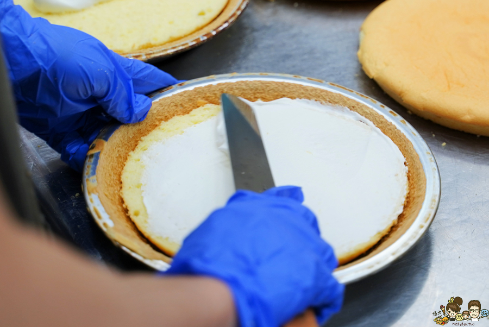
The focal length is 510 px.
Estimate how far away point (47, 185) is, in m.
0.396
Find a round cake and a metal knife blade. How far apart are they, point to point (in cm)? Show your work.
Round cake: at (295, 156), depth ≈ 37.0 cm
Metal knife blade: at (245, 146), depth ≈ 35.3 cm
Offset in the image plane ≈ 3.6 cm
Depth offset = 37.0 - 35.3 = 1.7 cm
Distance = sqrt(offset in the image plane^2 + depth offset^2) = sqrt(3.6^2 + 1.7^2) = 4.0 cm
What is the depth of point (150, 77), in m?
0.408
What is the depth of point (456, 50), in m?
0.464
